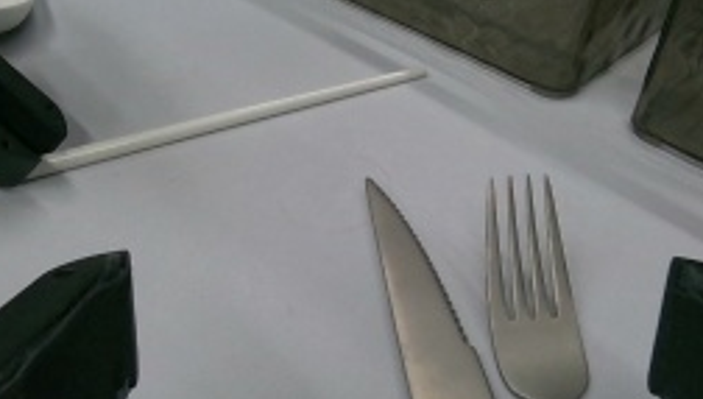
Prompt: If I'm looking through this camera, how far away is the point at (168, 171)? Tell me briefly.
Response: Approximately 0.225 m.

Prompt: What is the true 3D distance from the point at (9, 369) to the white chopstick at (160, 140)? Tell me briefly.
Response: Approximately 0.188 m.

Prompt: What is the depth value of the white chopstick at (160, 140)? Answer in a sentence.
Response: It's roughly 0.238 m from the lens.

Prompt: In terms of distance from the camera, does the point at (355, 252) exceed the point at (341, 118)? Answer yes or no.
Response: no

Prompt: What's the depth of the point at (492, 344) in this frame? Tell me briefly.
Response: Approximately 0.165 m.

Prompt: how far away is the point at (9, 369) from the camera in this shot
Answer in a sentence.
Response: It's roughly 0.059 m from the lens.

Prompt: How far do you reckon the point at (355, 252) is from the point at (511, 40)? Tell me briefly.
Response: Just about 0.111 m.

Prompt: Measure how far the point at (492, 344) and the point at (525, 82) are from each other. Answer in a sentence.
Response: The distance is about 0.123 m.

